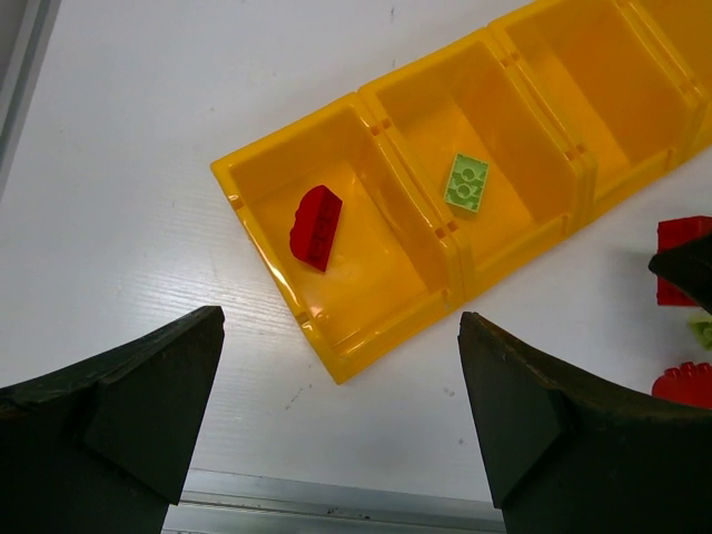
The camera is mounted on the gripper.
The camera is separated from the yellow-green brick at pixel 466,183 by 0.375 m.
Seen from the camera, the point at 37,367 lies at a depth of 0.335 m.
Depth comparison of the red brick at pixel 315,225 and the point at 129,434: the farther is the red brick at pixel 315,225.
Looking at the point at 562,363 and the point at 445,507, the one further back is the point at 445,507.
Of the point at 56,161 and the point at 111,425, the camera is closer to the point at 111,425.
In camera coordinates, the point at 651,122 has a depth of 0.380 m.
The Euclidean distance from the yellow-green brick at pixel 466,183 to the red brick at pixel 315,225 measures 0.137 m.
